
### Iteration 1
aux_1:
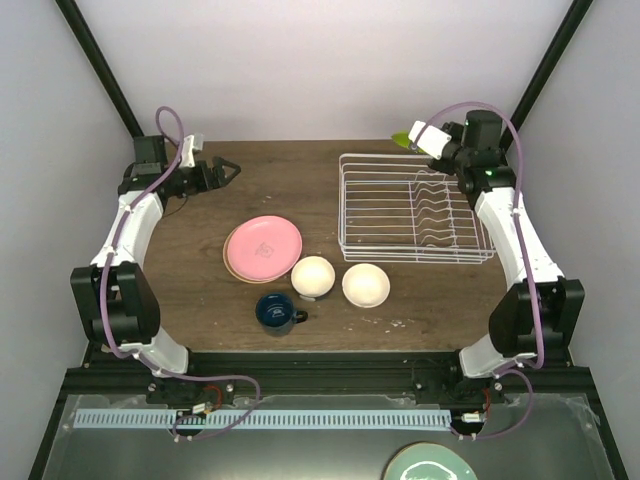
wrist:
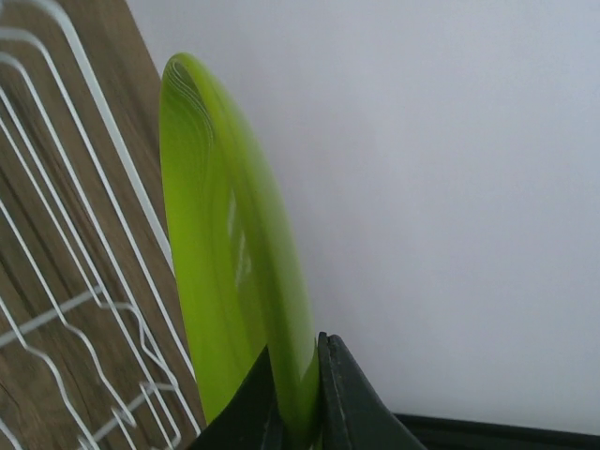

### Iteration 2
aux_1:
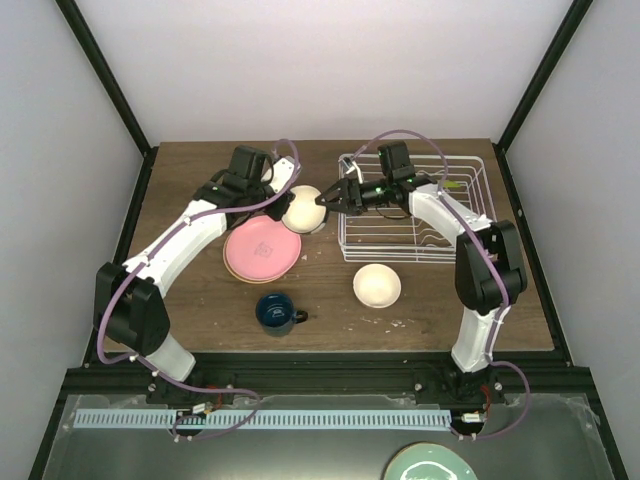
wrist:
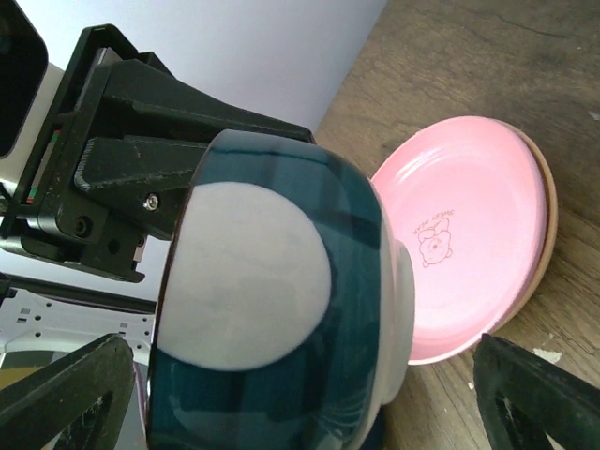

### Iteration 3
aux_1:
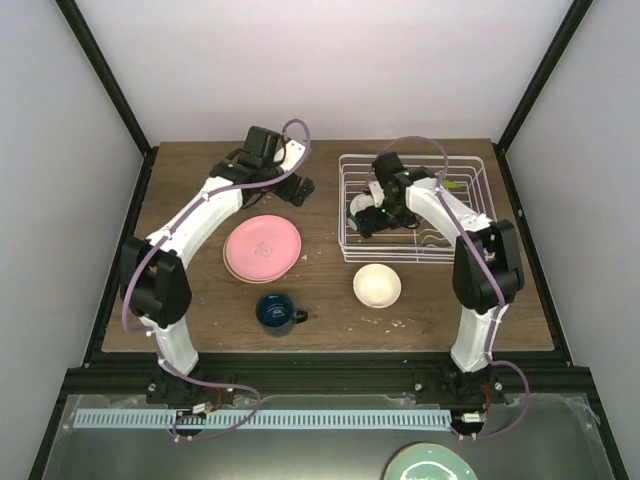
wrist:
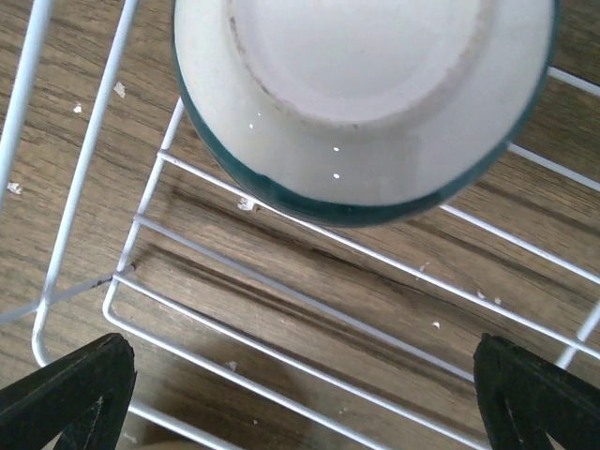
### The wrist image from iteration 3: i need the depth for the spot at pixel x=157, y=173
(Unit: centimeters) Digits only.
16.1

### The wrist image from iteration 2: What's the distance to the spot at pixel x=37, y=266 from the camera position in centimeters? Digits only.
63.7

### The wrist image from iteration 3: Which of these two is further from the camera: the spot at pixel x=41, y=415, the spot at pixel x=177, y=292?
spot at pixel x=177, y=292

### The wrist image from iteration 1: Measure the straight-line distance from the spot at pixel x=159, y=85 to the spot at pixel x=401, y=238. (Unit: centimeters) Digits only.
35.3

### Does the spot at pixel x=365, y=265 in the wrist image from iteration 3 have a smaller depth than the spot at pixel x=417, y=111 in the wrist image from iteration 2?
yes

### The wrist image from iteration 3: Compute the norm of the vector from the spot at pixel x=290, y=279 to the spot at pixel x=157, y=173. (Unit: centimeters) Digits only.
7.8

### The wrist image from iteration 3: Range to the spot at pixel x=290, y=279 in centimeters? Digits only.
17.8

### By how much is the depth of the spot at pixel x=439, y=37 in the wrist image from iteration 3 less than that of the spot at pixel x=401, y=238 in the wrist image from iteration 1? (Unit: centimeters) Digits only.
32.3

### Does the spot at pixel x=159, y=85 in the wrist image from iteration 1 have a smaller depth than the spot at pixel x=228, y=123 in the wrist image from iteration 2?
no

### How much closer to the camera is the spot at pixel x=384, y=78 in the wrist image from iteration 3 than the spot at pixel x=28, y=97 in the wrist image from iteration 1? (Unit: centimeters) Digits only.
25.5

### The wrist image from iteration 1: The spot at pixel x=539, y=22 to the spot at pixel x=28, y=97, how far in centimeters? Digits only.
43.8

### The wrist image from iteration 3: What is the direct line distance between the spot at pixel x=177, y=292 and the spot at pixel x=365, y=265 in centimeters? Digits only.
9.4

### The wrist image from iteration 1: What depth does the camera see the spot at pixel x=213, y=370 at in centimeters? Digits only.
16.8

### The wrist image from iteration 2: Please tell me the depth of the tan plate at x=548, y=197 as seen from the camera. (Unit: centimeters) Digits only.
22.5

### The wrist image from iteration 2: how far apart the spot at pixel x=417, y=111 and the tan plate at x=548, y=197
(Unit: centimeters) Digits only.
22.1

